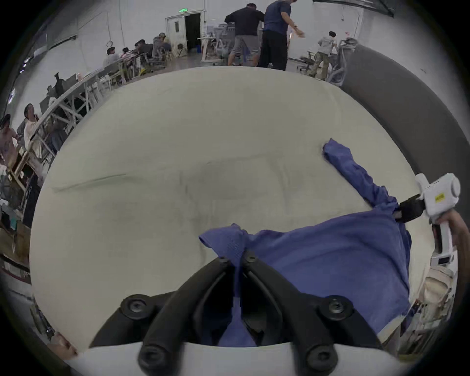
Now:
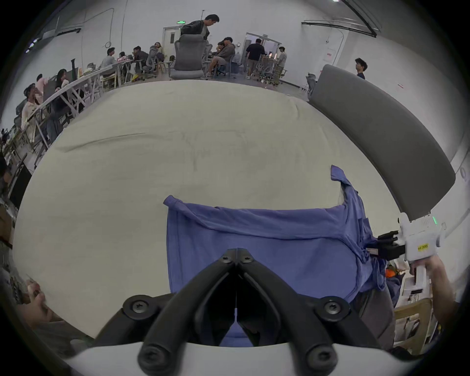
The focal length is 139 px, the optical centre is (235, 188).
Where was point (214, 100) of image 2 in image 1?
[228, 94]
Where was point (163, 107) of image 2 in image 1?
[156, 114]
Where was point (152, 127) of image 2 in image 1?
[137, 158]
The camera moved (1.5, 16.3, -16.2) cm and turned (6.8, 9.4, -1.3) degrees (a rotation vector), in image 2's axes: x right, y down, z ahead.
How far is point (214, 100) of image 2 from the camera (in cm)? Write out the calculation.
In image 1: (228, 94)
Lens distortion: too large to triangulate
Depth ≈ 62.1 cm
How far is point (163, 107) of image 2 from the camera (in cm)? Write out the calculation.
In image 1: (156, 114)
Lens distortion: too large to triangulate
Depth ≈ 50.3 cm
